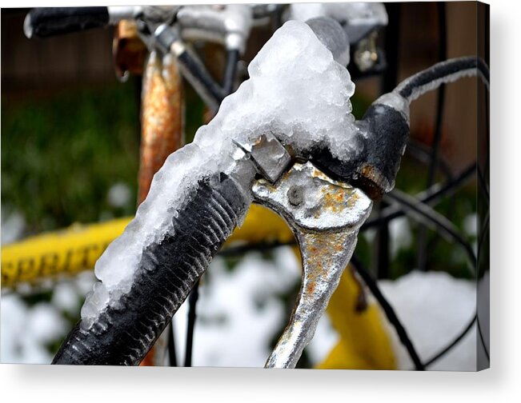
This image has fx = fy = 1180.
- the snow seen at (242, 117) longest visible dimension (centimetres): 13.2
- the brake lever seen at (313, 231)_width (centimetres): 4.1
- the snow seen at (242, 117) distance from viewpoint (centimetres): 43.6
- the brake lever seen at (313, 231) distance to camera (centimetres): 44.5
